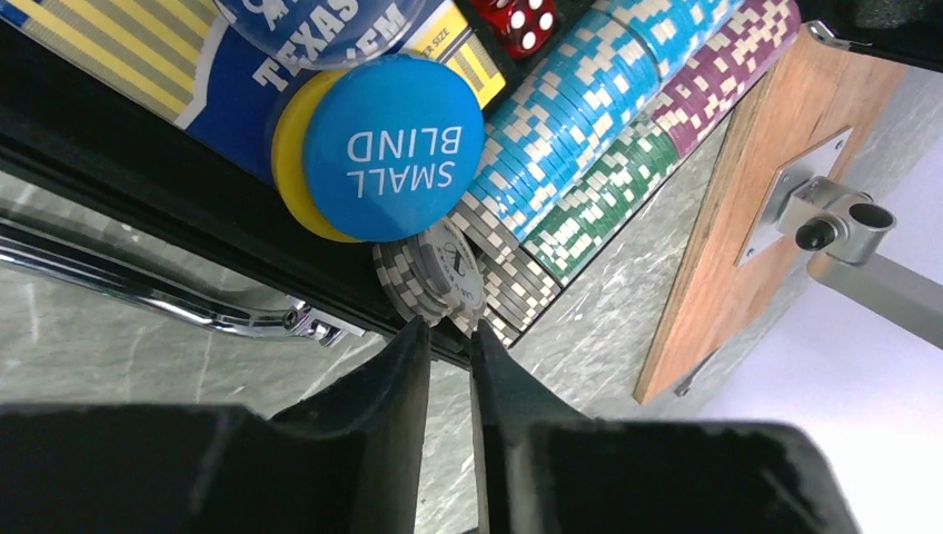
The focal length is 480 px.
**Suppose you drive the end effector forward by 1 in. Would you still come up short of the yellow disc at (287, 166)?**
no

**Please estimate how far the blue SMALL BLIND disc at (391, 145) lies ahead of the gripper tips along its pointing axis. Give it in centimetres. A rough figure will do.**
2 cm

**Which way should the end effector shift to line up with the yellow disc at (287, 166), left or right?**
left

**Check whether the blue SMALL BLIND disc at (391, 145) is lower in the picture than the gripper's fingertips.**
no

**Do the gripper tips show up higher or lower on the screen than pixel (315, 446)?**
higher

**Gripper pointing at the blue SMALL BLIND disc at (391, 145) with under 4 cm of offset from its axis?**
no

